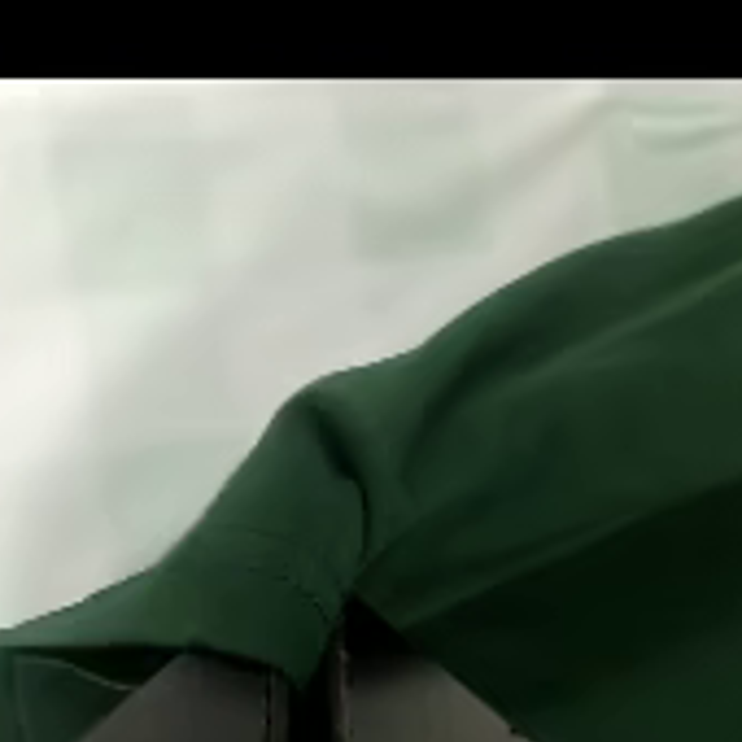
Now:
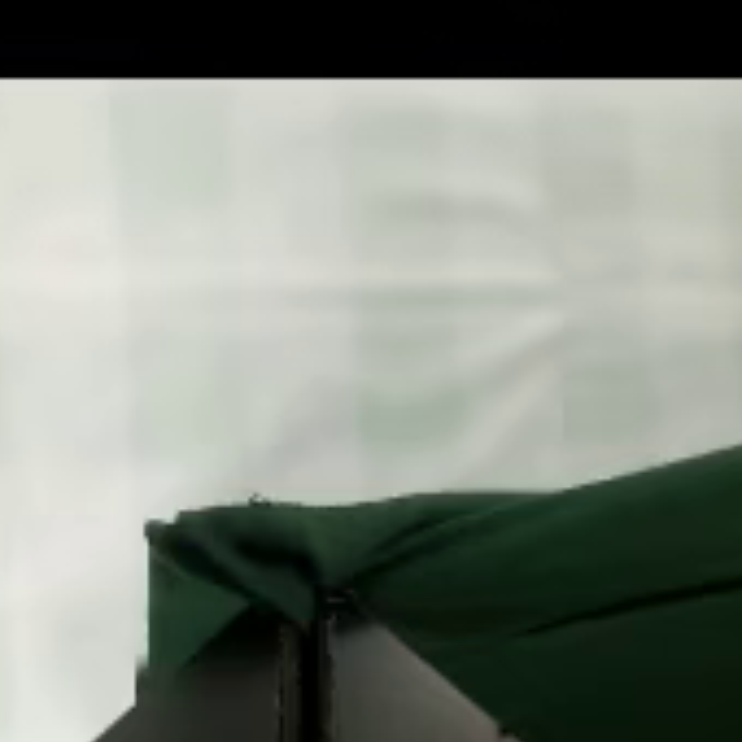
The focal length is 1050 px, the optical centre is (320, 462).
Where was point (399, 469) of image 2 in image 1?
[407, 313]
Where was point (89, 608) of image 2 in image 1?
[29, 516]
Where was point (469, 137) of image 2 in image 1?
out of view
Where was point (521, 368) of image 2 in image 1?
[555, 174]
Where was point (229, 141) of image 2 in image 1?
out of view
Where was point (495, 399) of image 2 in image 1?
[524, 215]
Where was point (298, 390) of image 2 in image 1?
[271, 222]
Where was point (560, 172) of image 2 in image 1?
out of view
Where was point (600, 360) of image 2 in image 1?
[655, 155]
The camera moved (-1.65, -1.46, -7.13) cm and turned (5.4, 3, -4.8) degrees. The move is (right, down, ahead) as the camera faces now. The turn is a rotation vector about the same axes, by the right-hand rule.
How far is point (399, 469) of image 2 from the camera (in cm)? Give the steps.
In image 1: (407, 313)
Lens distortion: small
With the camera's turn undone = (407, 313) rotated by (-5.4, -3, 4.8) degrees = (359, 419)
Parallax in y = 419 - 469 = -50 px
Pixels from centre = 419 - 462 = -43 px
Depth = (focal length · move down - pixels from centre · move ahead) / parallax = (1050 · (-1.46) - (-43) · (-7.13)) / (-50) = (-1533 - 306.59) / (-50) = -1839.59 / (-50) = 36.8 cm
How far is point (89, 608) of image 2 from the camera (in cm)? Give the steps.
In image 1: (29, 516)
Lens distortion: small
With the camera's turn undone = (29, 516) rotated by (-5.4, -3, 4.8) degrees = (-42, 590)
Parallax in x = -42 - 89 = -131 px
Pixels from centre = -42 - 320 = -362 px
Depth = (focal length · move right - pixels from centre · move ahead) / parallax = (1050 · (-1.65) - (-362) · (-7.13)) / (-131) = (-1732.5 - 2581.06) / (-131) = -4313.56 / (-131) = 32.9 cm
